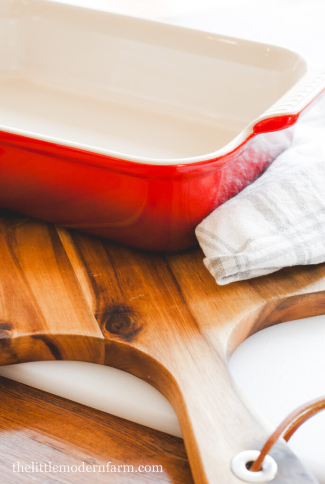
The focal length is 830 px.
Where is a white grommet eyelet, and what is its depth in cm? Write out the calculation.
Pixel: (248, 474)
Opposite edges: (231, 462), (276, 471)
Span in pixels = sqrt((276 - 231)^2 + (471 - 462)^2) = 46 px
True span ≈ 2.1 cm
Distance = focal length * true span / span in pixels = 830 * 2.1 / 46 = 37.9 cm
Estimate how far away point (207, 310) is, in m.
0.463
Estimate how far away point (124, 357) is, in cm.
44.1
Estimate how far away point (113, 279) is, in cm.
48.3
